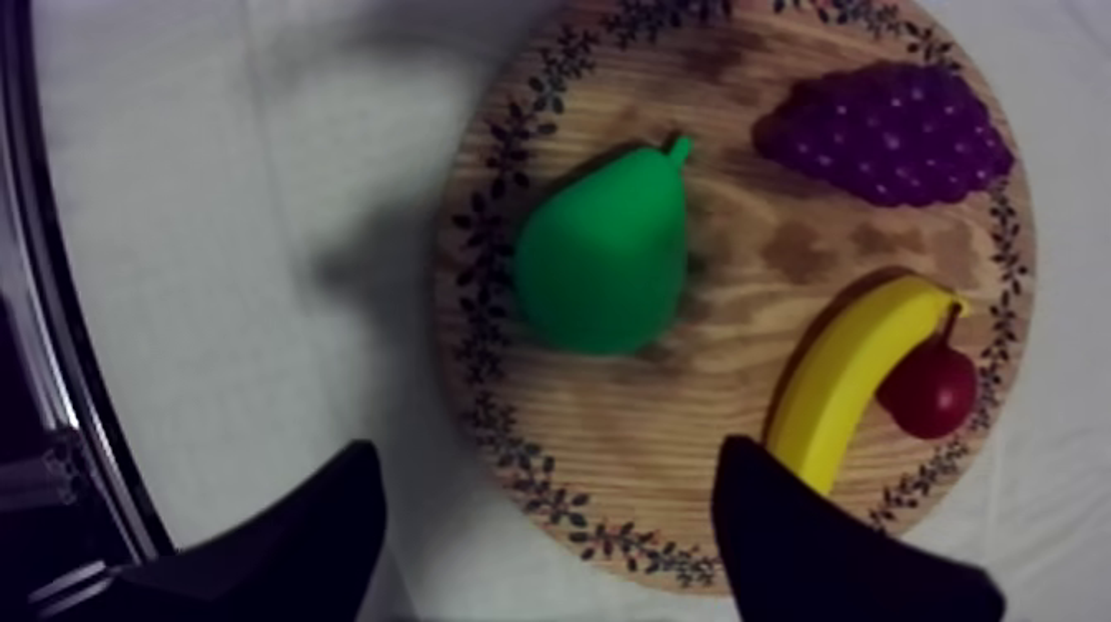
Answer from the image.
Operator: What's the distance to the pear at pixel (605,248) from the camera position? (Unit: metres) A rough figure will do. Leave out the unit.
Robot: 0.22
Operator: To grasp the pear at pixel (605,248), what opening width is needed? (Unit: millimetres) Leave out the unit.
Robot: 60
